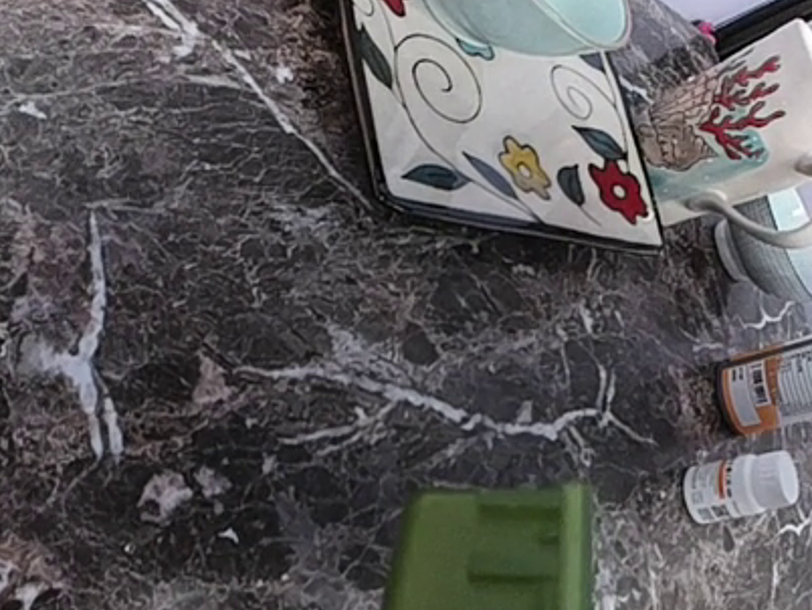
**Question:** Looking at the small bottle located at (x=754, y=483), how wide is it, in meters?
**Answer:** 0.030

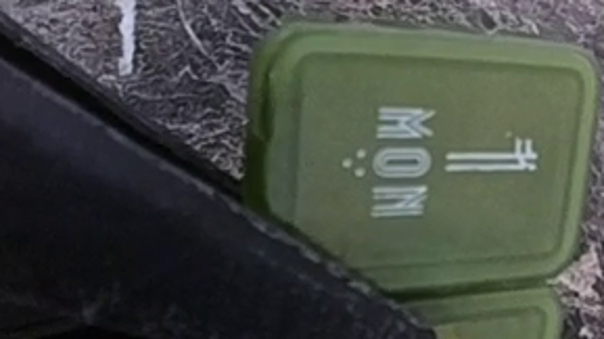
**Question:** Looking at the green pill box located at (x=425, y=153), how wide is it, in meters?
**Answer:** 0.027

